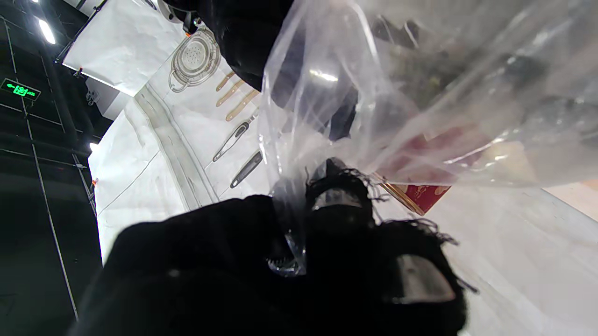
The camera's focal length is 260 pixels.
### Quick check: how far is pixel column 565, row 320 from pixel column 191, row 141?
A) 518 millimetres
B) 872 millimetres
B)

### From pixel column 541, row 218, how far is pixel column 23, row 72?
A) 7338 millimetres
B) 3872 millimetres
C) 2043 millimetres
B)

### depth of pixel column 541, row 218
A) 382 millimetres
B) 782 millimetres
A)

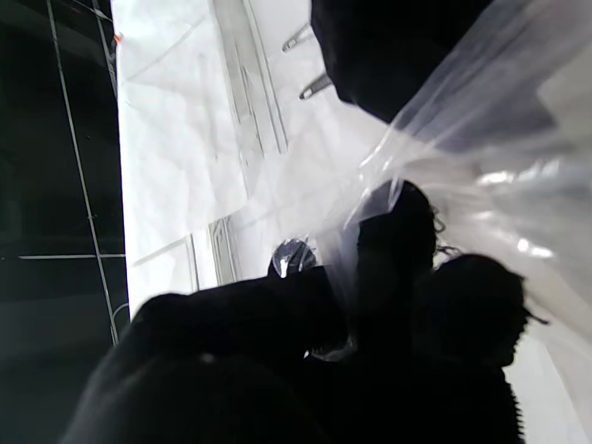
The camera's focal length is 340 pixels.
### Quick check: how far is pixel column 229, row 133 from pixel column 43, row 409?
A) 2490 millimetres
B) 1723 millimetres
B)

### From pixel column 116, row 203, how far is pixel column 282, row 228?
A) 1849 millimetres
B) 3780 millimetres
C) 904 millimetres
A)

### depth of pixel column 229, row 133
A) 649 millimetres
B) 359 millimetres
A)

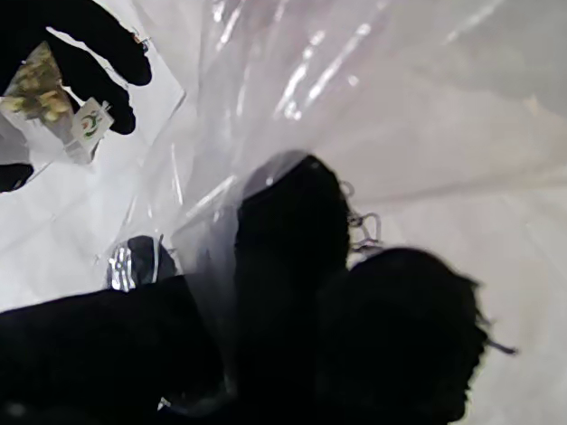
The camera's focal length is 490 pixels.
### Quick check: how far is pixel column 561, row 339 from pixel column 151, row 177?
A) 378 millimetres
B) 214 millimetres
A)

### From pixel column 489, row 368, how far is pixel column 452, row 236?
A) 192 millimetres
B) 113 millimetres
B)

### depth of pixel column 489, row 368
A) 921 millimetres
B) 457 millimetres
B)

